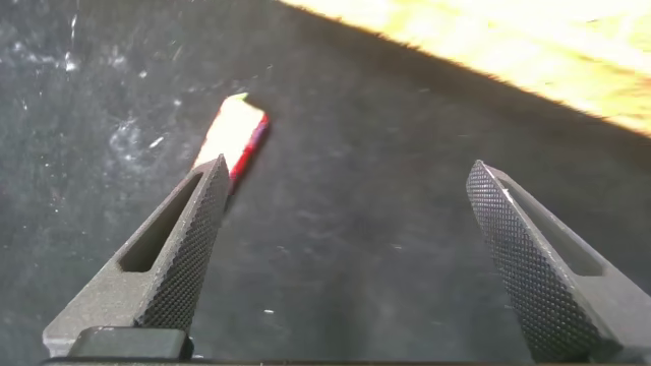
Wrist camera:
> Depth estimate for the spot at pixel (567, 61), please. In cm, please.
roughly 18.4 centimetres
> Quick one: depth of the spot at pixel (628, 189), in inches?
roughly 8.9 inches
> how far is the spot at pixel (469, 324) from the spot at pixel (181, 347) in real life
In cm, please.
roughly 22.2 centimetres
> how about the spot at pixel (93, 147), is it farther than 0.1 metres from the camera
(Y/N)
Y
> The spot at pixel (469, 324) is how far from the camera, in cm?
roughly 23.1 centimetres
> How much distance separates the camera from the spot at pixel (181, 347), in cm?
roughly 6.4 centimetres
